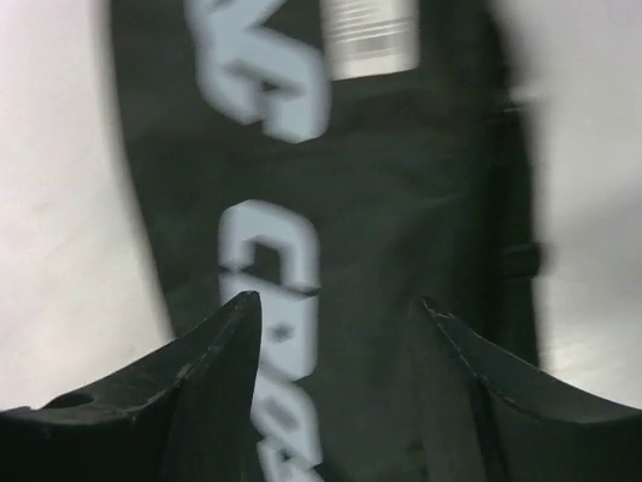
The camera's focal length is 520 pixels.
### Estimate the distance between the camera and the point at (351,442).
~9.8 in.

### Estimate the distance between the camera and the point at (155,382).
~3.3 in.

### Estimate the distance between the camera and the point at (478,260).
~8.8 in.

### Estimate the distance between the camera and the point at (5,353).
~16.9 in.

